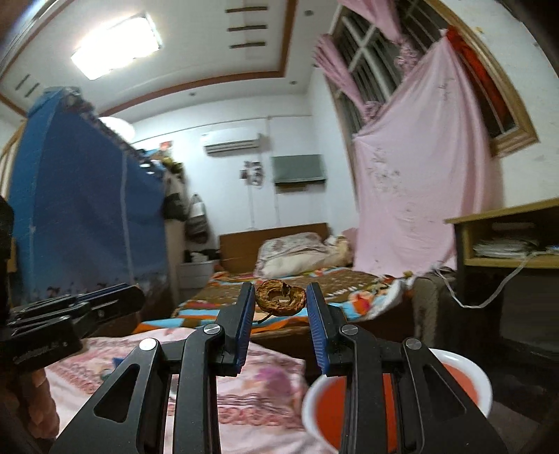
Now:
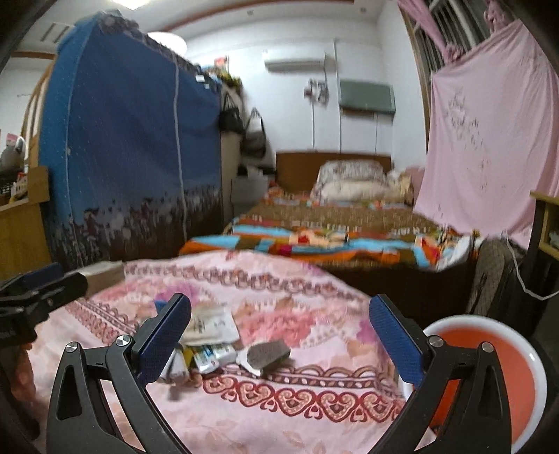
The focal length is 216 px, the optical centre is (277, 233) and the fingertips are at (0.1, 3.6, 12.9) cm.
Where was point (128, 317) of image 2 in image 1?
[94, 372]
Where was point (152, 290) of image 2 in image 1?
[111, 356]
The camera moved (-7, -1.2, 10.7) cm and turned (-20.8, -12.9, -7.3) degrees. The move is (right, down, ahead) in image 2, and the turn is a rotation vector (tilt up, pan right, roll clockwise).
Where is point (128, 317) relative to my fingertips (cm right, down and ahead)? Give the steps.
In image 1: (94, 372)
Lens distortion: too large to triangulate
Depth ≈ 21.6 cm
Right of the camera ≈ -19.5 cm
Down from the camera ≈ 11.1 cm
Offset = (right, down, depth) - fingertips = (-19.5, 11.1, 21.6) - (0.1, 3.6, 12.9) = (-19.6, 7.5, 8.7) cm
Is that point where the fingertips would close? no
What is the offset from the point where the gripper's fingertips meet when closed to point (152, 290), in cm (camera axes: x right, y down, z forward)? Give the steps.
In image 1: (111, 356)
Lens distortion: too large to triangulate
Depth ≈ 29.6 cm
Right of the camera ≈ -20.0 cm
Down from the camera ≈ 9.2 cm
Offset = (right, down, depth) - fingertips = (-20.0, 9.2, 29.6) - (0.1, 3.6, 12.9) = (-20.1, 5.6, 16.7) cm
Is that point where the fingertips would close? no
